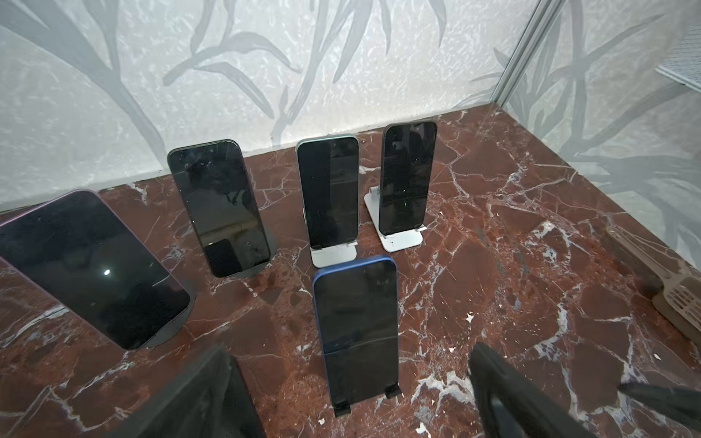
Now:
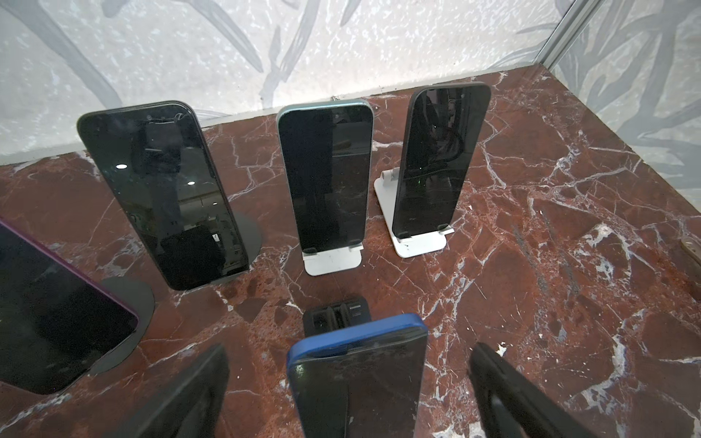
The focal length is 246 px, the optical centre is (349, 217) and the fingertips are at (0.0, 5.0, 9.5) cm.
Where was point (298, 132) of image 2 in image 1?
[309, 156]
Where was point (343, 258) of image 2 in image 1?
[342, 253]
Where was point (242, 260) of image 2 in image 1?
[266, 253]
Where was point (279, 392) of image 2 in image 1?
[296, 355]
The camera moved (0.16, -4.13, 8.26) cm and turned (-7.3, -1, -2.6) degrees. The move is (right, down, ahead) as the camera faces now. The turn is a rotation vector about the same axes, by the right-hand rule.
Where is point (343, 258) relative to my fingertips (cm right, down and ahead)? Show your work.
Same point in image 1: (342, 253)
Lens distortion: small
Without the rotation = (342, 253) rotated by (7.3, 1, 2.6) degrees = (345, 221)
Shift in y = 221 - 258 = -37 px
Pixels from centre = 221 - 217 = 4 px
Depth = (focal length * move down - pixels from centre * move ahead) / shift = (246 * (-4.13) - 4 * 8.26) / (-37) = (-1015.98 - 33.04) / (-37) = -1049.02 / (-37) = 28.4 cm
Right of the camera ≈ -0.7 cm
Down from the camera ≈ 4.4 cm
From the fingertips = (right, down, depth) - fingertips = (-0.7, 4.4, 28.4) - (0.0, 5.0, 9.5) = (-0.7, -0.6, 18.9) cm
Would the fingertips close on that exact spot? no
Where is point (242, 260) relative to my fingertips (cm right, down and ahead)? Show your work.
Same point in image 1: (266, 253)
Lens distortion: small
Without the rotation = (266, 253) rotated by (7.3, 1, 2.6) degrees = (271, 218)
Shift in y = 218 - 260 = -42 px
Pixels from centre = 218 - 217 = 1 px
Depth = (focal length * move down - pixels from centre * move ahead) / shift = (246 * (-4.13) - 1 * 8.26) / (-42) = (-1015.98 - 8.26) / (-42) = -1024.24 / (-42) = 24.4 cm
Right of the camera ≈ -10.6 cm
Down from the camera ≈ 4.0 cm
From the fingertips = (right, down, depth) - fingertips = (-10.6, 4.0, 24.4) - (0.0, 5.0, 9.5) = (-10.6, -1.0, 14.9) cm
Would the fingertips close on that exact spot? no
